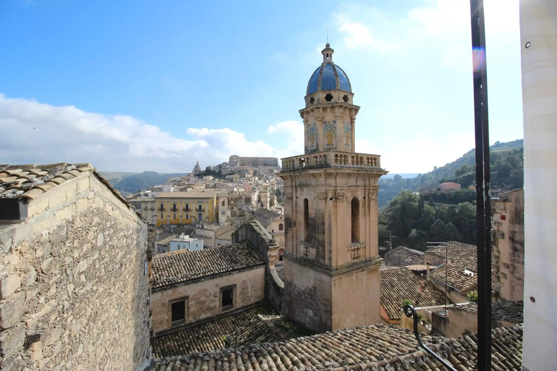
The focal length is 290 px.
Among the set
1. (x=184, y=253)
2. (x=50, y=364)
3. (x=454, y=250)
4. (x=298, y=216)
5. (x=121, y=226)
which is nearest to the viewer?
(x=50, y=364)

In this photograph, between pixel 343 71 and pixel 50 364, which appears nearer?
pixel 50 364

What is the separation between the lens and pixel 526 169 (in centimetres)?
209

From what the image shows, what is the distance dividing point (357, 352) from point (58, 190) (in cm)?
583

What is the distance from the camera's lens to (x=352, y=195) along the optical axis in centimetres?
1022

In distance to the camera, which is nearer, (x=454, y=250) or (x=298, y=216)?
(x=298, y=216)

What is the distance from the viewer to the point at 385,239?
167 feet

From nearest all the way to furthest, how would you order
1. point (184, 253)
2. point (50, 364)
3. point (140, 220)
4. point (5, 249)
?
point (5, 249) < point (50, 364) < point (140, 220) < point (184, 253)

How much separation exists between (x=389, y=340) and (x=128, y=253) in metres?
5.60

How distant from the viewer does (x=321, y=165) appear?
32.0 ft

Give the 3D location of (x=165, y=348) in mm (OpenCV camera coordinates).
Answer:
(-4108, 5938, 10617)

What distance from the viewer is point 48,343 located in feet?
8.24

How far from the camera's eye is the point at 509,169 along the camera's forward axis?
179 ft

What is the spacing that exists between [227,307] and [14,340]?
11650 millimetres

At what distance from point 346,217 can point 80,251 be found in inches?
322

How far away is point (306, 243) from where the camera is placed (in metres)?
10.5

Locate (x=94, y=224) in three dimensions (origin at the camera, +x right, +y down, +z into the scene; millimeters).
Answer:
(-2200, 468, 3496)

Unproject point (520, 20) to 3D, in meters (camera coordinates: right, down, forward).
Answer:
(1.72, -1.17, 2.07)

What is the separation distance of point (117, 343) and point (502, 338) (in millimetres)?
6924

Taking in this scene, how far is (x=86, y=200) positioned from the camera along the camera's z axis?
329 centimetres

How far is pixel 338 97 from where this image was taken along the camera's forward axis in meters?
10.5

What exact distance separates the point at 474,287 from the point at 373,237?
6.18 meters

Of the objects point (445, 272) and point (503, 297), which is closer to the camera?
point (503, 297)
